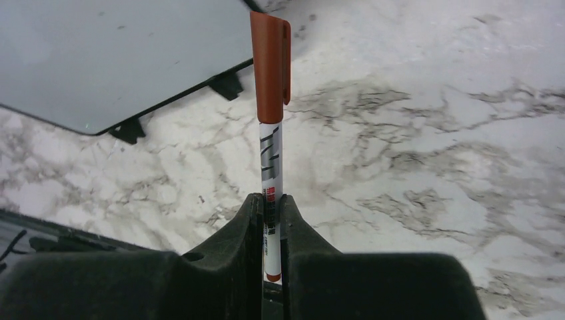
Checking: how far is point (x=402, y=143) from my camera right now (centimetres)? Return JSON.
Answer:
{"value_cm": 23.3}
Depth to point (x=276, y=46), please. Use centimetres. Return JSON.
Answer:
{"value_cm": 10.6}
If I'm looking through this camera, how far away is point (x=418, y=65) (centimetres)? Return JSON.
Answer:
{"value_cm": 21.4}
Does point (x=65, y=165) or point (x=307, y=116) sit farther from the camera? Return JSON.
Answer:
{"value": "point (x=65, y=165)"}
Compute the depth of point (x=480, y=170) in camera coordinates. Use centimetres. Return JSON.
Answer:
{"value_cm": 21.5}
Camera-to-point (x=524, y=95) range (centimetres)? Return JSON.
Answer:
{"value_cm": 19.2}
